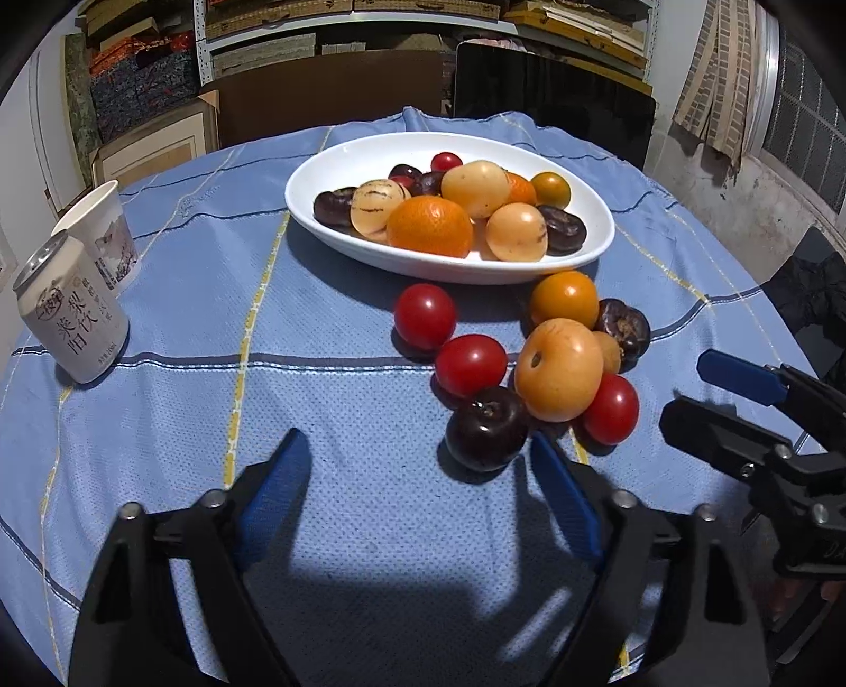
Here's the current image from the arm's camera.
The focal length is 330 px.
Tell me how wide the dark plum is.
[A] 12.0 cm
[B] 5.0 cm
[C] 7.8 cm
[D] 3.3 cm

D

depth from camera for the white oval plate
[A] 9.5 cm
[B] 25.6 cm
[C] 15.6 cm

B

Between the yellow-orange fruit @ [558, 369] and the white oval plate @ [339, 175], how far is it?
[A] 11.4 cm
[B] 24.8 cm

B

